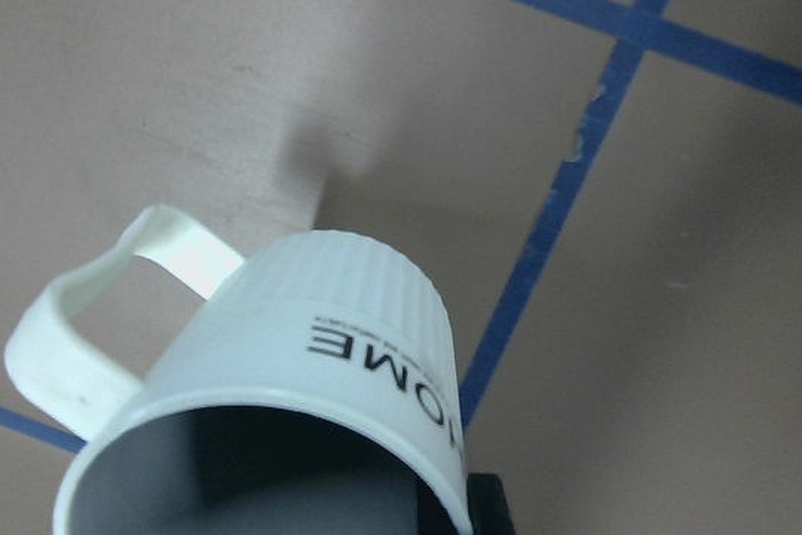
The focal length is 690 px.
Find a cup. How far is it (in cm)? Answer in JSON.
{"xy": [213, 514], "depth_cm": 17.7}
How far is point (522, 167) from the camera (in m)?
0.239
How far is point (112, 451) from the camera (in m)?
0.141
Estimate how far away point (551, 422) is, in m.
0.270
